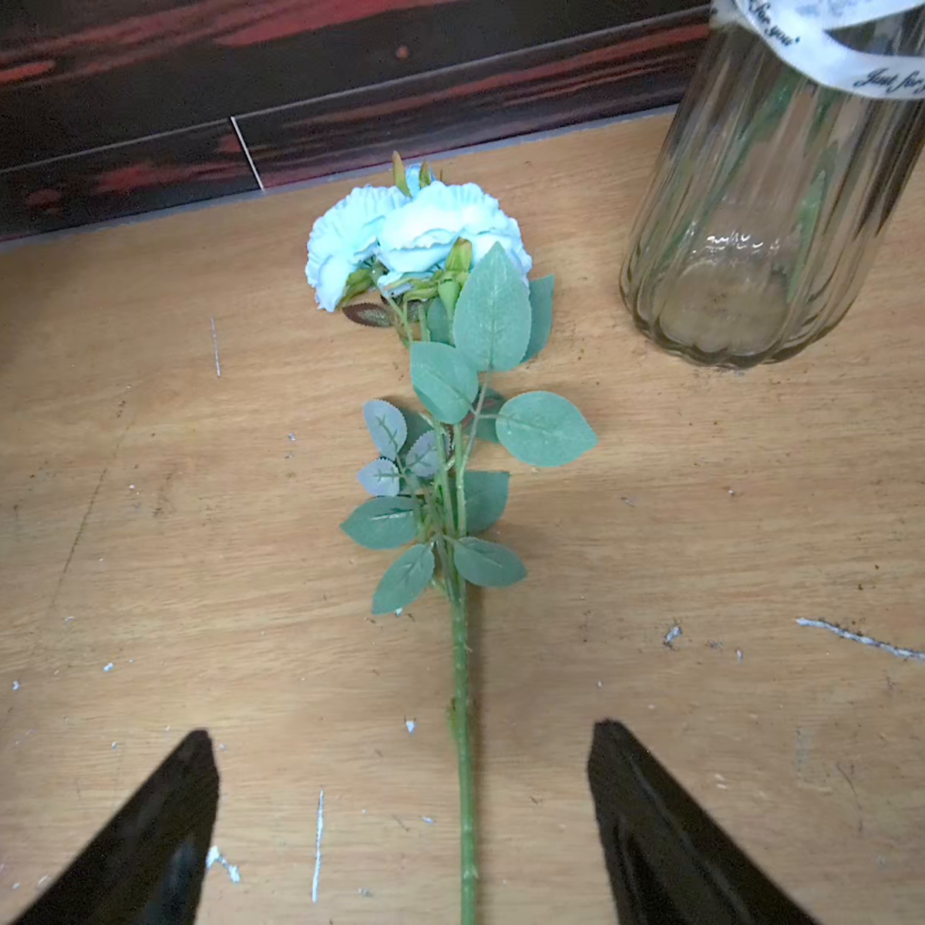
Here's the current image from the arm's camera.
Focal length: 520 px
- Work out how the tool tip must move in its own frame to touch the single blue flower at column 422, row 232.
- right 12 millimetres / up 68 millimetres / forward 202 millimetres
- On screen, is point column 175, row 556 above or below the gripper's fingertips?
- above
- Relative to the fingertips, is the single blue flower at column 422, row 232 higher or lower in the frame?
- higher
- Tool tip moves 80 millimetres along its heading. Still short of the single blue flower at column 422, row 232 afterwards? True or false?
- true
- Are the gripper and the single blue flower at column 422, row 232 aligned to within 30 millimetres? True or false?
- false
